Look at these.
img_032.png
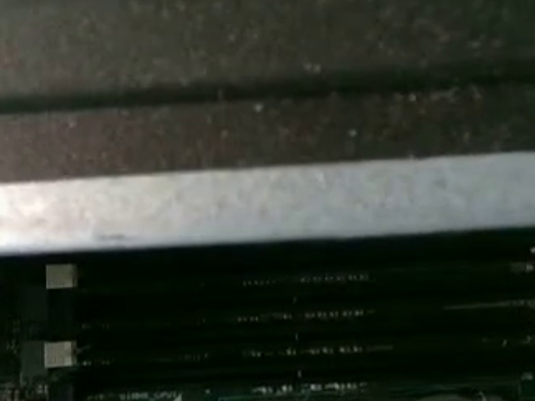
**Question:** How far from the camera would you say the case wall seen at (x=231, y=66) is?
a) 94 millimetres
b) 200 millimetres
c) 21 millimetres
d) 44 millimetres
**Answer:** d

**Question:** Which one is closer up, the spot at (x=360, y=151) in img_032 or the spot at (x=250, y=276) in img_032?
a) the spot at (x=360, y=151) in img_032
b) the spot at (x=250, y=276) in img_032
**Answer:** a

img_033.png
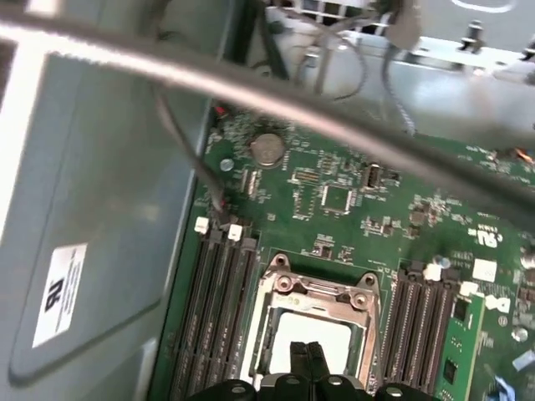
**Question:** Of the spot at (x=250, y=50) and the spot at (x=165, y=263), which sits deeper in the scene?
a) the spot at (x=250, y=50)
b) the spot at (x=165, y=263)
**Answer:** a

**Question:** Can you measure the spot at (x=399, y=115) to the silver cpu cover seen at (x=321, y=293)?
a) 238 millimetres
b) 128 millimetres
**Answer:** b

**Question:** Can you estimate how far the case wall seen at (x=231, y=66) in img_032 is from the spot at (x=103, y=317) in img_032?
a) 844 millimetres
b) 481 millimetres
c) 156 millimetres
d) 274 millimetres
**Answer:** c

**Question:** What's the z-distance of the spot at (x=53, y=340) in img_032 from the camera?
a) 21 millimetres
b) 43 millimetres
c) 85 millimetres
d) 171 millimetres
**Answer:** d

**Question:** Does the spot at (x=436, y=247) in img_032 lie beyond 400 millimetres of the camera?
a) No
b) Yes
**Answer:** a

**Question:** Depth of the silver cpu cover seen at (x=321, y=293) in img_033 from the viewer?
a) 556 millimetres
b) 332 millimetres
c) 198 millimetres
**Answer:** c

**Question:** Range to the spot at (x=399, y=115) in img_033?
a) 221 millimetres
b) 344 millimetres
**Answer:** a

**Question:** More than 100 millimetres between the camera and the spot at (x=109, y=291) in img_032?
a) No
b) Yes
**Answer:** b

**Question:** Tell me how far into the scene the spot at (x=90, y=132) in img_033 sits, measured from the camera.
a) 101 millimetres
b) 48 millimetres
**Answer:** a

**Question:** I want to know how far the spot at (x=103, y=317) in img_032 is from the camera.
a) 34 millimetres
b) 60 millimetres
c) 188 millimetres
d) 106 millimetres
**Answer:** c

